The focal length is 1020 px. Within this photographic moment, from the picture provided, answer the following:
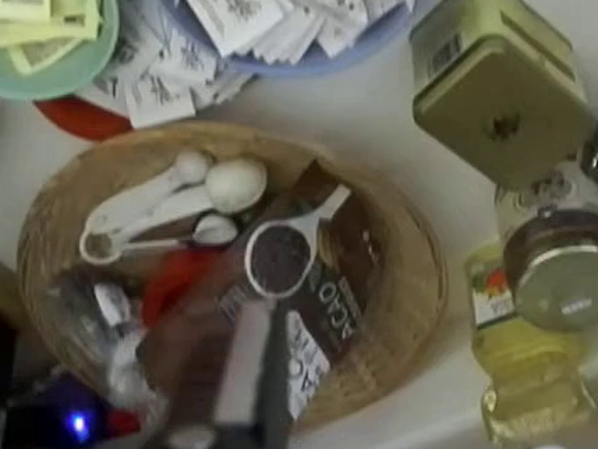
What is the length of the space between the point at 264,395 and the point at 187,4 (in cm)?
45.3

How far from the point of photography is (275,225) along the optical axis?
669 millimetres

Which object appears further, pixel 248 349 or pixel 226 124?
pixel 226 124

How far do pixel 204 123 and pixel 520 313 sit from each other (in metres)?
0.230

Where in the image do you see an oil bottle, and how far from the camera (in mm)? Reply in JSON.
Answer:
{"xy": [535, 384], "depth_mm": 634}

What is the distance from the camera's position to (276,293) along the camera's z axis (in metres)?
0.662

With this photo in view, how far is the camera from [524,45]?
21.55 inches

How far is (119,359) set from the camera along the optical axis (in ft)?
2.428

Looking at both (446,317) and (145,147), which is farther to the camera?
(446,317)

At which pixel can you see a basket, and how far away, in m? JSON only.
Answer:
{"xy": [411, 283], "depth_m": 0.722}

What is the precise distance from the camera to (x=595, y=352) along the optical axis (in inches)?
26.42

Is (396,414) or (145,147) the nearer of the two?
(145,147)

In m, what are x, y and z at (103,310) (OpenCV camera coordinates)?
(-0.139, 0.062, 0.749)

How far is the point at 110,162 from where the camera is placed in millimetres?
682

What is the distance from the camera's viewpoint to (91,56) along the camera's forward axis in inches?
24.15

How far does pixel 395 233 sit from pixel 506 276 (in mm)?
97

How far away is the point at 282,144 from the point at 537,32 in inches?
7.00

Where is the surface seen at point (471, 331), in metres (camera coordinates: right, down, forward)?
(0.129, 0.079, 0.750)

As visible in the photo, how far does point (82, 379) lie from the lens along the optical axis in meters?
0.773
